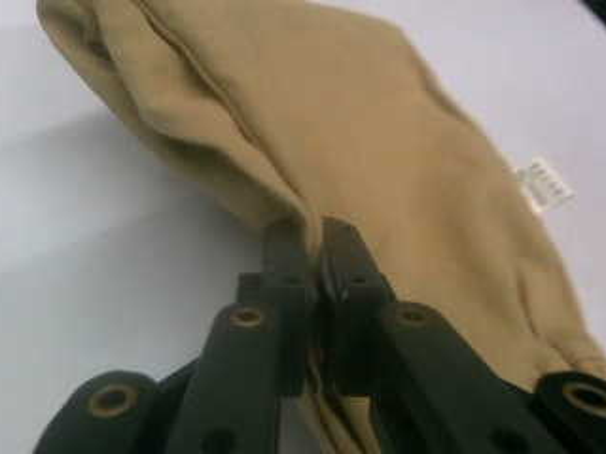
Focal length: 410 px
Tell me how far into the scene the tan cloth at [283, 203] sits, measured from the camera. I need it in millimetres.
100mm from the camera.

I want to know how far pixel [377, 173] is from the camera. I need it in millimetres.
Looks like 184mm.

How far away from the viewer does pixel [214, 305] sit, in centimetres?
Pixel [214, 305] sits about 13.4cm away.

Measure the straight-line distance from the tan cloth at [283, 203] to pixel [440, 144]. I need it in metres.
Roughly 0.137m.

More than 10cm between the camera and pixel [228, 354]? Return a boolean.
False

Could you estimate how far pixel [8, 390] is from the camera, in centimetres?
Estimated at 10.0cm.

